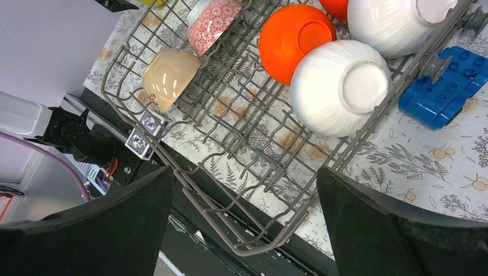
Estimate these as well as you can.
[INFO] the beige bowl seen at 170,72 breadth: 6.8 centimeters
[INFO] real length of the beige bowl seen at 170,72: 9.7 centimeters
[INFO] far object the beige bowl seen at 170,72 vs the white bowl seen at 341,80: the beige bowl
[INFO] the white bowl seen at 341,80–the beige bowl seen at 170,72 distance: 26.1 centimeters
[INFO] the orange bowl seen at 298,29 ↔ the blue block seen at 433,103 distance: 17.4 centimeters
